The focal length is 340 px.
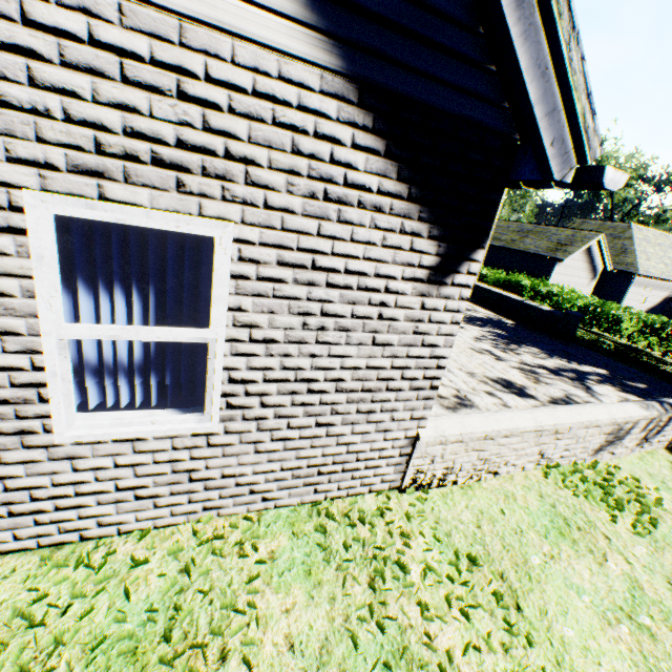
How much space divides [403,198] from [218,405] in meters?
2.08

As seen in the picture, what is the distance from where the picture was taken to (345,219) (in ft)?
7.80

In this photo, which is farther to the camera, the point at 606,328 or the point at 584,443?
the point at 606,328

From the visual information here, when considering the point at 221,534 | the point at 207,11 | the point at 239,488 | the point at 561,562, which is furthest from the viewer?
the point at 561,562

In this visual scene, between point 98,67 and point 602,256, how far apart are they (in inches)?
1280

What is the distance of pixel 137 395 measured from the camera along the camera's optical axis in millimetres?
2672

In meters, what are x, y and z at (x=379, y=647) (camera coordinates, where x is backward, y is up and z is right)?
(-2.38, -2.20, 0.31)

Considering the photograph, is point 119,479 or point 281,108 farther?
point 119,479

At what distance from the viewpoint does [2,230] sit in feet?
5.77

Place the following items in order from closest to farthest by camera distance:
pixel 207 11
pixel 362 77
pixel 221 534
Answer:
1. pixel 207 11
2. pixel 362 77
3. pixel 221 534

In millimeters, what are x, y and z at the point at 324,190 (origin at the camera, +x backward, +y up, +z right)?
(-2248, 973, -74)

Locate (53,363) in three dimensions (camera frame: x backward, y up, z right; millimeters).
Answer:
(-2070, -171, -1744)

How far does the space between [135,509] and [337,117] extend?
3260 millimetres

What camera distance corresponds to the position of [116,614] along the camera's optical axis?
7.11ft

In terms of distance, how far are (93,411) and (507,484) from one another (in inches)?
204

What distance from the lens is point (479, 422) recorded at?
3.86 metres

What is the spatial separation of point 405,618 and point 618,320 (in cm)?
2131

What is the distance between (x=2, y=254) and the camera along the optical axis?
1.80m

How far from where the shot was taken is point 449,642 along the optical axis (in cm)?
249

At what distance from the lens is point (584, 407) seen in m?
4.71

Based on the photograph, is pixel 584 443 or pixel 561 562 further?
pixel 584 443

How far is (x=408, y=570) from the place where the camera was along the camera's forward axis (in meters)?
2.90

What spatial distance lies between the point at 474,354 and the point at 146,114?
837 centimetres
